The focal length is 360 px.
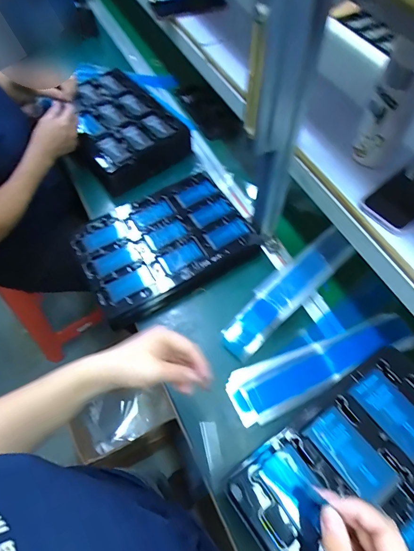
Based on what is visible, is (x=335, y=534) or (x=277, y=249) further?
(x=277, y=249)

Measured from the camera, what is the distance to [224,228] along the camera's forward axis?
717mm

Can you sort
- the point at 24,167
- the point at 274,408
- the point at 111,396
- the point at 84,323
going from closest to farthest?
1. the point at 274,408
2. the point at 24,167
3. the point at 111,396
4. the point at 84,323

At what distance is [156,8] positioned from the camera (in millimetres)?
758

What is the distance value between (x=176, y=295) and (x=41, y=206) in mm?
372

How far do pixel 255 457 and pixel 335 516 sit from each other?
0.09 m

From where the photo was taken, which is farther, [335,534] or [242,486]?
[242,486]

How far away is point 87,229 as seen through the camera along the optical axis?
2.367 ft

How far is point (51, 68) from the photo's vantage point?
102.6 centimetres

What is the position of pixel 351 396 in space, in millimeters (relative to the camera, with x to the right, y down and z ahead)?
(149, 124, 366)

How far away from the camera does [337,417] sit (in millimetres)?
358

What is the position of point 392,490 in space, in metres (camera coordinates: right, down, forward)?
(0.169, 0.197, 0.324)

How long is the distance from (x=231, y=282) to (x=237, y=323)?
99 millimetres

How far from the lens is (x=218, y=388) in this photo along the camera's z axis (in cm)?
60.5

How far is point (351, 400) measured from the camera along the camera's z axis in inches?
14.14

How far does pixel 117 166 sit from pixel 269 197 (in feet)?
1.18

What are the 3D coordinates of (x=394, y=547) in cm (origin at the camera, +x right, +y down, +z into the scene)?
(13.1, 19.0, 24.8)

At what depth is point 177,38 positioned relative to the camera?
0.80 m

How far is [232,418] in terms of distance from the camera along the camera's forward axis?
0.58m

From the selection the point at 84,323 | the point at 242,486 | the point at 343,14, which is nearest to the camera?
the point at 242,486

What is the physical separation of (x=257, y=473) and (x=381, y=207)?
71.1cm

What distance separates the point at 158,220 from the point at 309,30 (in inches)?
17.10

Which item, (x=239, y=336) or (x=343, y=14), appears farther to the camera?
(x=343, y=14)
